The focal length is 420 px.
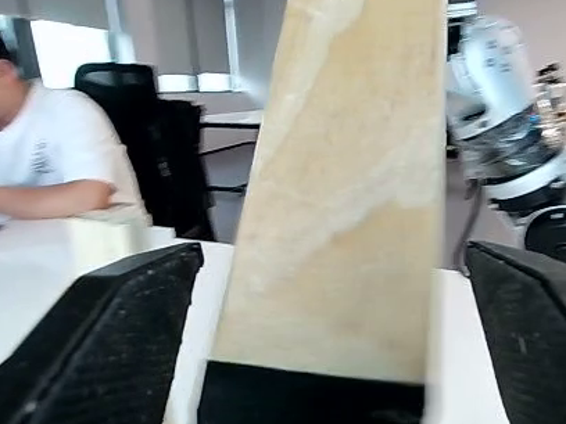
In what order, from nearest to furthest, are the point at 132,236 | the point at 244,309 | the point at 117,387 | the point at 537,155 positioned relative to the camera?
1. the point at 117,387
2. the point at 244,309
3. the point at 132,236
4. the point at 537,155

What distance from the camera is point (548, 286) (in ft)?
0.213

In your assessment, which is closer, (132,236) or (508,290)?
(508,290)

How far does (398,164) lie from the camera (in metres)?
0.086

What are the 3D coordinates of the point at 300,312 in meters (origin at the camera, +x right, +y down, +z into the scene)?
(0.004, 0.021, 0.086)

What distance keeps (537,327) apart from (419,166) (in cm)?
3.7

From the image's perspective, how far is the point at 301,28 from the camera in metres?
0.102

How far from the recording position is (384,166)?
0.086 meters

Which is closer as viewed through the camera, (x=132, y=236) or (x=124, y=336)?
(x=124, y=336)

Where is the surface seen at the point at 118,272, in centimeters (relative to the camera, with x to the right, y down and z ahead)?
(-3.0, 1.1, 7.9)

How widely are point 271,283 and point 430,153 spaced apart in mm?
43

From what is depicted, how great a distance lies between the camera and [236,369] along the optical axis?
82 mm

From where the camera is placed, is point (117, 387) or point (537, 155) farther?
point (537, 155)

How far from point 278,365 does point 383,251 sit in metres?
0.032

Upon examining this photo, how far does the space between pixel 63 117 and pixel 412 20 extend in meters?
1.163

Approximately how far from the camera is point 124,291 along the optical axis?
0.239 feet

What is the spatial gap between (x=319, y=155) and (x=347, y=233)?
0.058 ft

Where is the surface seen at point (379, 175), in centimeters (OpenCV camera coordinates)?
(2.0, -0.8, 8.5)

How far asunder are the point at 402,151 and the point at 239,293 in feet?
0.150

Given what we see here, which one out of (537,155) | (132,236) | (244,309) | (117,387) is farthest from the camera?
(537,155)

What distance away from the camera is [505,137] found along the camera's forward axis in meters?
0.286

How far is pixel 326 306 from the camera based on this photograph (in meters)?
0.086

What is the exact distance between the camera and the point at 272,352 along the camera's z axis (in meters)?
0.083
